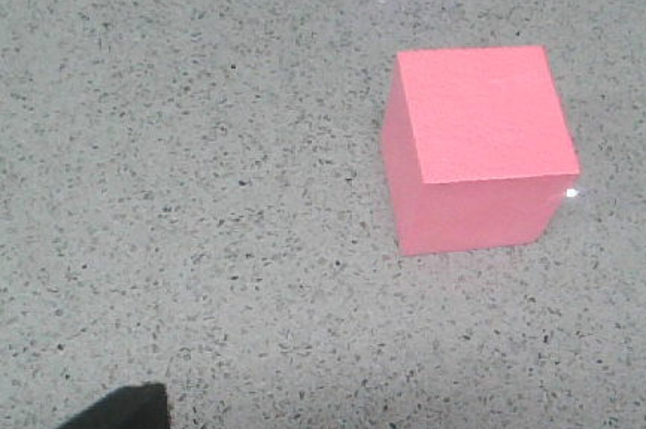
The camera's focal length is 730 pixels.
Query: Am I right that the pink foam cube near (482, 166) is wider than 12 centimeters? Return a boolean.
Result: False
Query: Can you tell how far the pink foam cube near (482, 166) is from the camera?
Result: Looking through the camera, the pink foam cube near (482, 166) is about 26.0 centimeters away.
